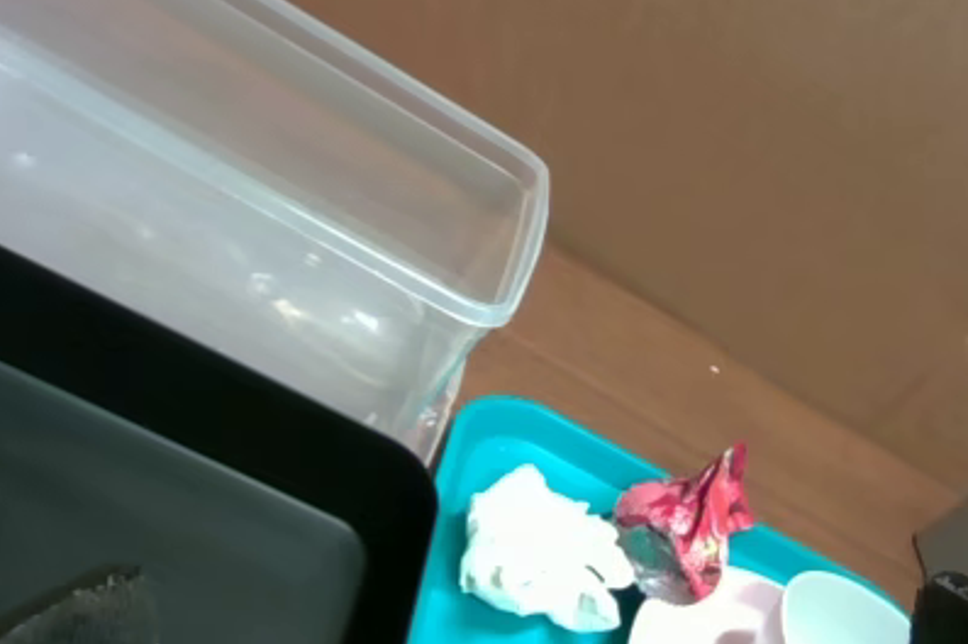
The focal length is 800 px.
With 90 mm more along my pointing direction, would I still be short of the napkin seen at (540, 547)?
Yes.
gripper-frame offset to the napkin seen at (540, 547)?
2 mm right, 143 mm down, 170 mm forward.
